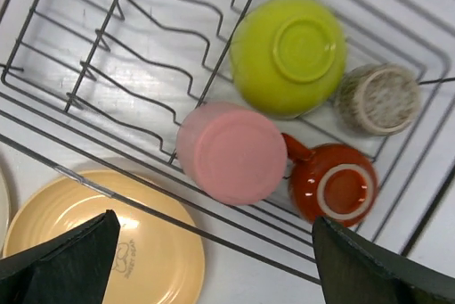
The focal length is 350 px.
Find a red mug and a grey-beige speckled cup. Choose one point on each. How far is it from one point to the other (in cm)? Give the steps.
Red mug: at (333, 182), depth ~ 30.2 cm
Grey-beige speckled cup: at (377, 101), depth ~ 31.8 cm
Offset in the image plane ~ 8.7 cm
Depth offset = 31.8 - 30.2 = 1.6 cm
Total distance = sqrt(offset in the image plane**2 + depth offset**2) = sqrt(8.7**2 + 1.6**2) = 8.8 cm
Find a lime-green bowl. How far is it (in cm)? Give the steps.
Location: (288, 48)
Opposite edges: (234, 83), (341, 29)
Size in the image = sqrt((341 - 234)**2 + (83 - 29)**2) = 120 px
Actual size ~ 10.2 cm
Depth = focal length * actual size / size in the image = 350 * 10.2 / 120 = 29.7 cm
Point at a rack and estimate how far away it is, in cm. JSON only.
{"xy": [117, 47], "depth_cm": 34.4}
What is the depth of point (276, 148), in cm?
22.1
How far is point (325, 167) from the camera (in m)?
0.302
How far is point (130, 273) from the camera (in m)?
0.380
